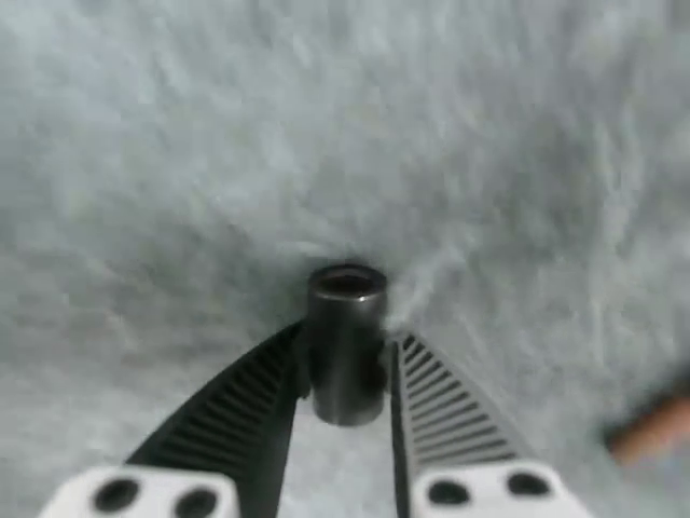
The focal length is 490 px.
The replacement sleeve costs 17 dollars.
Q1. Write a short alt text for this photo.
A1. A two-fingered gripper holds a small dark cylinder over a blurry grey surface.

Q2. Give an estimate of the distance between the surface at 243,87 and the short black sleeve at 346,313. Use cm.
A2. 4.9 centimeters

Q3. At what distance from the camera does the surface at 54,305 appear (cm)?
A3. 11.4 centimeters

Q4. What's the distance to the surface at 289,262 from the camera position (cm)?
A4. 10.9 centimeters

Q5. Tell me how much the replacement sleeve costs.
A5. The replacement sleeve costs 17 dollars.

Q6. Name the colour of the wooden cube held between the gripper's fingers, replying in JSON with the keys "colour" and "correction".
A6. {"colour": "dark grey or black", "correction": "The held object is a hollow cylinder with a metallic look, not a wooden cube."}

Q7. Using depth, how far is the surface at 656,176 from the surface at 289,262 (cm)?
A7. 7.8 centimeters

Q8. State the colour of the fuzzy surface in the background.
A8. Mottled grey

